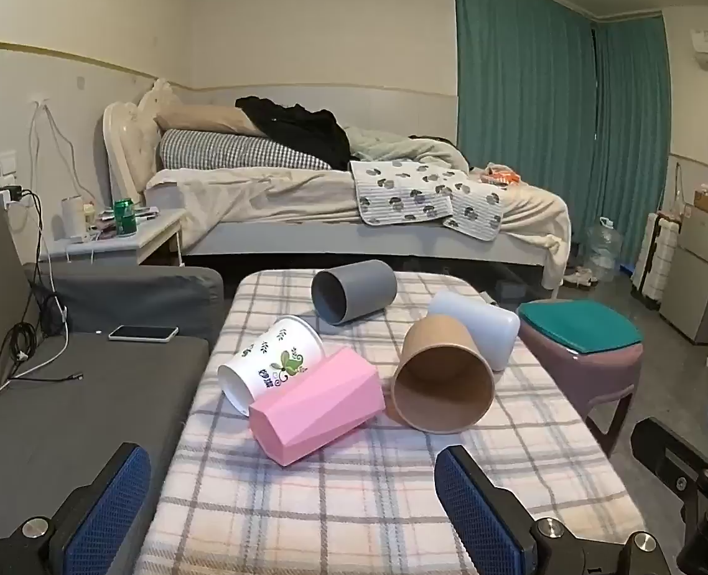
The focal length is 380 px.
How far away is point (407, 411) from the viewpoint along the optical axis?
0.321m

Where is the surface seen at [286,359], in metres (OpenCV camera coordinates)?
(-0.056, 0.061, 0.314)

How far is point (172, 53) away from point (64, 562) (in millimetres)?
2766

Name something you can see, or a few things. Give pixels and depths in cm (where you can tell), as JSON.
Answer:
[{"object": "phone", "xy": [142, 333], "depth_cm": 78.7}, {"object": "brown paper cup", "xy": [443, 375], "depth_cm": 37.7}, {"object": "pale blue-white cup", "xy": [477, 325]}, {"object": "pink faceted cup", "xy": [315, 409], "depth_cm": 26.3}, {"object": "plaid-covered table", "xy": [337, 528], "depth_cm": 21.7}, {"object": "grey cup", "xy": [353, 291], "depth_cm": 46.5}]

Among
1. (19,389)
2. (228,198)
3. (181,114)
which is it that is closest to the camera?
(19,389)

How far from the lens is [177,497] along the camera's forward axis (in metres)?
0.220

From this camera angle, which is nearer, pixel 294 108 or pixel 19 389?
pixel 19 389

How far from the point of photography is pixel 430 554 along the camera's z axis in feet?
0.662

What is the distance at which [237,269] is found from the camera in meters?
1.674

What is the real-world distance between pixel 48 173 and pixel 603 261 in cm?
326.2

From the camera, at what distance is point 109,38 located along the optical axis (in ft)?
3.925

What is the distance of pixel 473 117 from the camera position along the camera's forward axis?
9.546 ft

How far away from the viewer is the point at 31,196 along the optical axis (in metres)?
0.840

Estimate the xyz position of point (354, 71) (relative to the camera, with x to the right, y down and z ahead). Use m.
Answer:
(0.068, -1.679, 2.639)

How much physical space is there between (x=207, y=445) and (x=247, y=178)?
1.399 m

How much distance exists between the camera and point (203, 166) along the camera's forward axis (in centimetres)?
155.7

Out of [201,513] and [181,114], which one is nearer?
[201,513]

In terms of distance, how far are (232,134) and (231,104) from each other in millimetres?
1187
